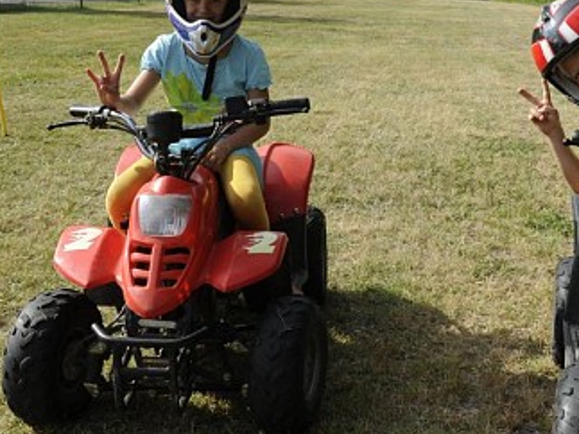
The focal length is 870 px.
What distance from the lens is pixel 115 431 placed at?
3.56 metres

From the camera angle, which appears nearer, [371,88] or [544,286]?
[544,286]

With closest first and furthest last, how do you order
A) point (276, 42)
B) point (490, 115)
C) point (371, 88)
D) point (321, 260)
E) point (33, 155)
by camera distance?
point (321, 260)
point (33, 155)
point (490, 115)
point (371, 88)
point (276, 42)

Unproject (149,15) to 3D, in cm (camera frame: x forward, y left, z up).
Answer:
(2593, 403, 590)

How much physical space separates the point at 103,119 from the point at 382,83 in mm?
10014

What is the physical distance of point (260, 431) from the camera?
11.4ft

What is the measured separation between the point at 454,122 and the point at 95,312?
7.06 m

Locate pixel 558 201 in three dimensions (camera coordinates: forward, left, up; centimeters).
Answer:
(666, -211, 12)

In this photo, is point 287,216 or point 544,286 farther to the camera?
point 544,286

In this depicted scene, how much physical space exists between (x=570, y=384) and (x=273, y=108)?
1595 mm

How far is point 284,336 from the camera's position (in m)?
3.24

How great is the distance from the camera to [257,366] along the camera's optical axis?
127 inches

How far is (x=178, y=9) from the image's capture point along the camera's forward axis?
3.89m

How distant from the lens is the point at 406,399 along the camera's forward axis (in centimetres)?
377

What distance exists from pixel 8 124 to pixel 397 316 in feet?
20.4

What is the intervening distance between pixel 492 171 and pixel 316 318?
465cm

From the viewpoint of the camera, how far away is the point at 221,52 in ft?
13.5

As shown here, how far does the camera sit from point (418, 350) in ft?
13.9

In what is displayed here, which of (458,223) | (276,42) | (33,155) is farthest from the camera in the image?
(276,42)

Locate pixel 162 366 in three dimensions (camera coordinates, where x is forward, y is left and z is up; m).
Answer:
(3.23, 0.44, -0.53)

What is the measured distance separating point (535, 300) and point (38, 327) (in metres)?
2.67

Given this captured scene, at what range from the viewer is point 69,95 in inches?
449

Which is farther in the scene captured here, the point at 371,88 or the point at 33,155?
the point at 371,88
